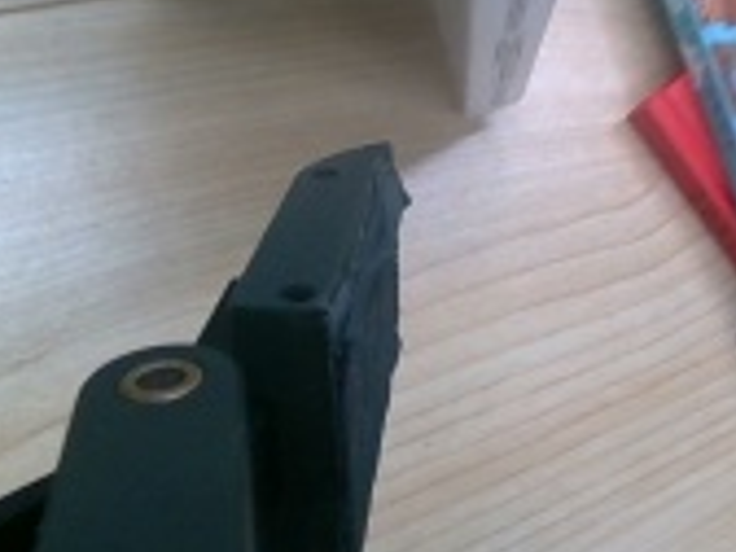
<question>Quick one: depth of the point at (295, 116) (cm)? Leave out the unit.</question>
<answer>22.8</answer>
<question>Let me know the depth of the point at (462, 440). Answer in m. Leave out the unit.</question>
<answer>0.228</answer>
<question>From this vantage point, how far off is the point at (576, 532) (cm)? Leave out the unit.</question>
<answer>23.4</answer>
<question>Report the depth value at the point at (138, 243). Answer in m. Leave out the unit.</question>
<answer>0.211</answer>
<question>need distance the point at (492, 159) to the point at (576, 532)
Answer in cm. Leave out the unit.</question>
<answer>9.6</answer>
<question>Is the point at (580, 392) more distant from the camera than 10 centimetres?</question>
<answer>Yes.</answer>
